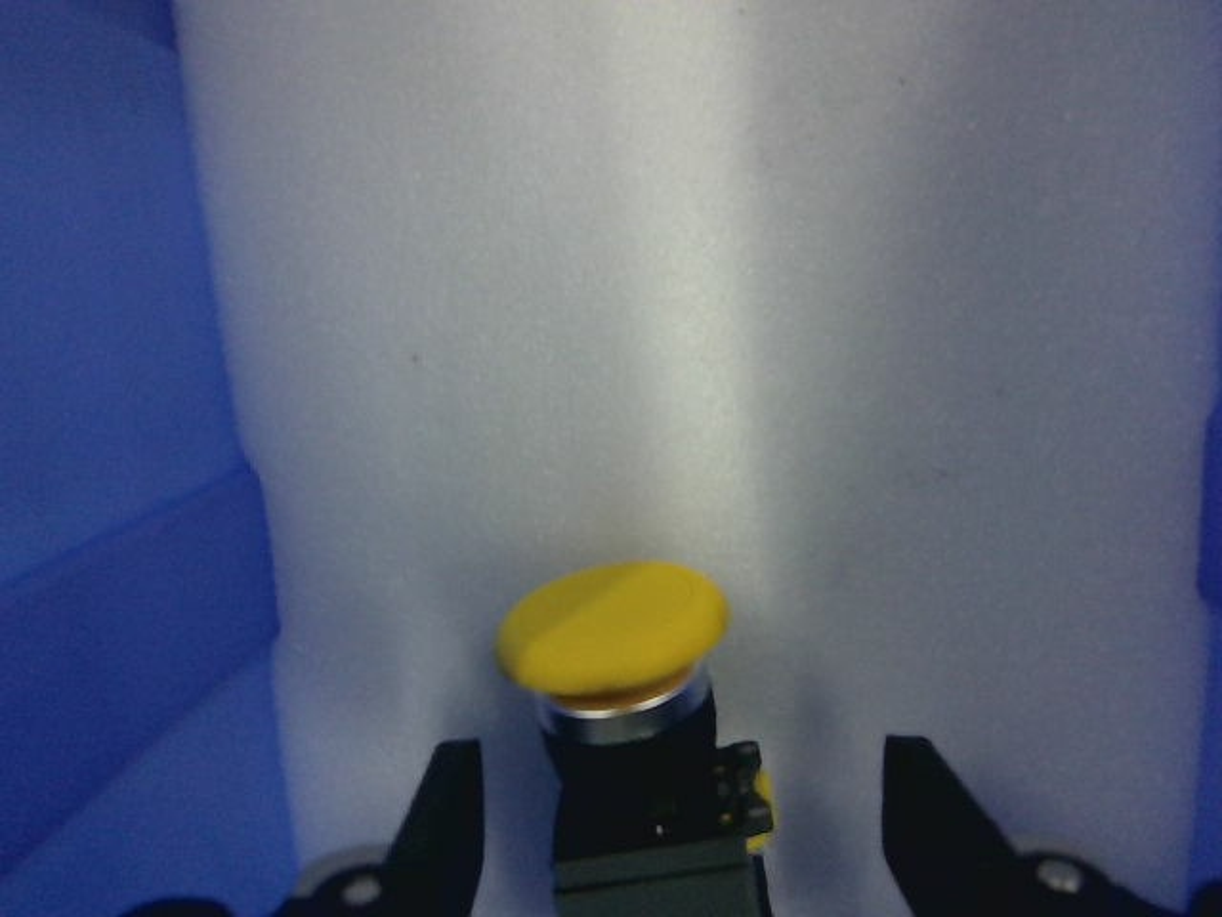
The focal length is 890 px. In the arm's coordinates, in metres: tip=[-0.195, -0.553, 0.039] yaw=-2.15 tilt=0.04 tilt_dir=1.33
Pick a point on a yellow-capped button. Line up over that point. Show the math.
Yellow-capped button: at (625, 629)
Spot straight below the gripper: (680, 778)
Error right in the picture ~ -0.009 m
Error up in the picture ~ 0.031 m
Picture right, in the arm's axes = (cos(yaw), sin(yaw)) = (cos(-2.15), sin(-2.15)) = (-0.547, -0.837)
Picture up, in the arm's axes = (-sin(yaw), cos(yaw)) = (0.837, -0.547)
Move = error right * picture right + error up * picture up = -0.009 * (-0.547, -0.837) + 0.031 * (0.837, -0.547) = (0.031, -0.009) m
Target = tip + move = (-0.195, -0.553) + (0.031, -0.009) = (-0.164, -0.562) m
Length of the move = sqrt(0.031**2 + (-0.009)**2) = 0.032 m
Lined up to begin with (within 0.02 m)? 0.032 >= 0.02, so no
